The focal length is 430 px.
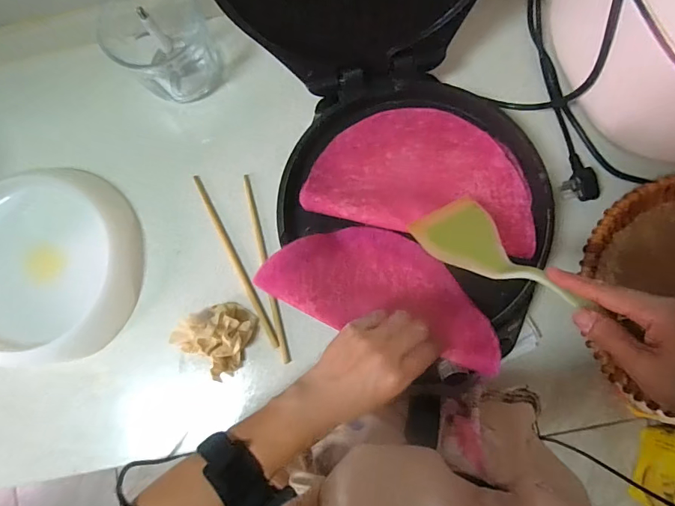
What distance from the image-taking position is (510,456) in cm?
39.7

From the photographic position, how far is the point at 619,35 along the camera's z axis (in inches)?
15.87

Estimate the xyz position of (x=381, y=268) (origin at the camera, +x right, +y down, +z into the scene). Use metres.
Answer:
(0.049, 0.017, 0.477)

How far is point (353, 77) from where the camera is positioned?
48.1 cm

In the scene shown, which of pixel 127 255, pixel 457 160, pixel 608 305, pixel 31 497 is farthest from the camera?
pixel 31 497

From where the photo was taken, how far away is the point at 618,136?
0.483 meters

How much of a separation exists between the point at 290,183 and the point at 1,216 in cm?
35.1

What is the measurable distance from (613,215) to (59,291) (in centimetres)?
67.0

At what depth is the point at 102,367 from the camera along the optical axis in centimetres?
53.2

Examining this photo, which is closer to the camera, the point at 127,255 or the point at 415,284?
the point at 415,284

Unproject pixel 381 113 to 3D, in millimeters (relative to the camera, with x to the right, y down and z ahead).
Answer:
(52, -165, 513)

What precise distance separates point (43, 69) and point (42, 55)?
0.019 metres

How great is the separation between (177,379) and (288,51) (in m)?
0.397

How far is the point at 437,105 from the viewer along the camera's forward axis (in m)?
0.505

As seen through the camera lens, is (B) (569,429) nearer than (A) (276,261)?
No

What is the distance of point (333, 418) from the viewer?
0.362 m

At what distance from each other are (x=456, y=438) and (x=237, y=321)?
10.42 inches

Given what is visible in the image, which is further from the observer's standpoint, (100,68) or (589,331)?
(100,68)

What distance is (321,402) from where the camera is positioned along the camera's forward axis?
36.7 cm

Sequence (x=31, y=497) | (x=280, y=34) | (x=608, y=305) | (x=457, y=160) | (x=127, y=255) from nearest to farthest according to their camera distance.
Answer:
(x=608, y=305) < (x=280, y=34) < (x=457, y=160) < (x=127, y=255) < (x=31, y=497)

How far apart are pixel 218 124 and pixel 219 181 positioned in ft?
0.245

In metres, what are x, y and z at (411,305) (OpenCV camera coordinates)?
(0.079, 0.056, 0.460)

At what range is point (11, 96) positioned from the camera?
1.956ft
